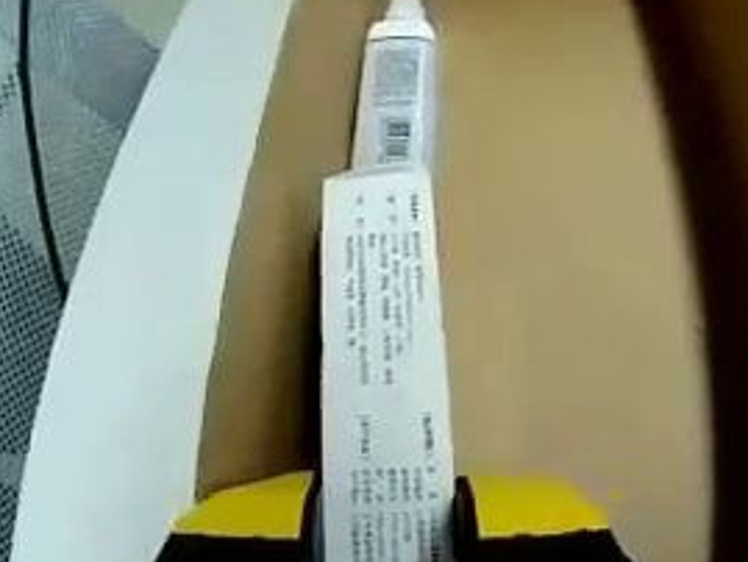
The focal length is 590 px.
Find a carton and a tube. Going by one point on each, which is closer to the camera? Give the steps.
Carton: at (385, 368), depth ≈ 12.0 cm
Tube: at (387, 95), depth ≈ 20.0 cm
Depths: 12.0 < 20.0
Answer: carton
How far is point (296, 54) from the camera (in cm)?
15.5
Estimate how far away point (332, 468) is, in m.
0.111
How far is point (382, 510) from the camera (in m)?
0.106
